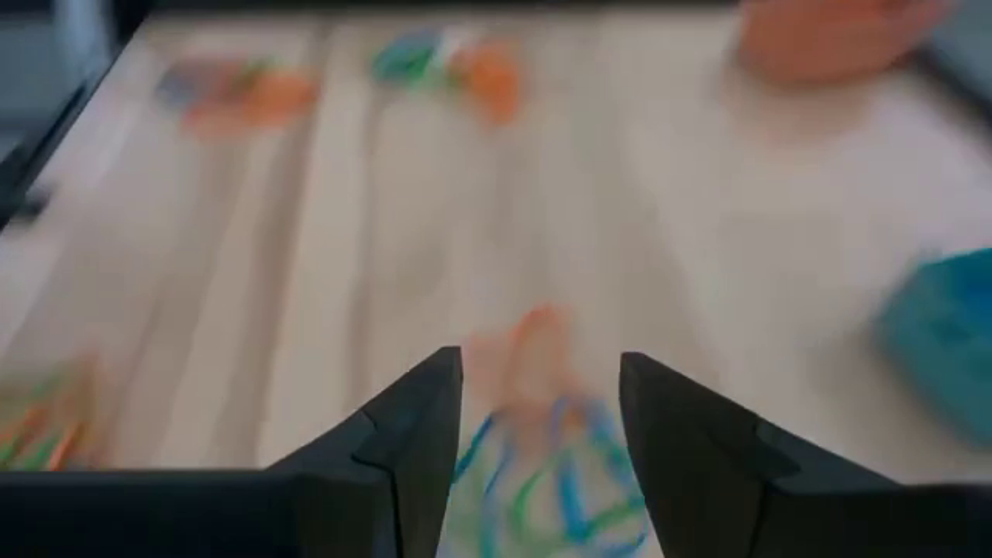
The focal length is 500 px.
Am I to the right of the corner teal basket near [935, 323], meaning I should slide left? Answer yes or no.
no
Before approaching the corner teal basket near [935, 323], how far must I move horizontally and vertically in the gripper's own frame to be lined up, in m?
0.199 m to the right / 0.047 m down
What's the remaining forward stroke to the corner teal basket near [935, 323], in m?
0.120 m
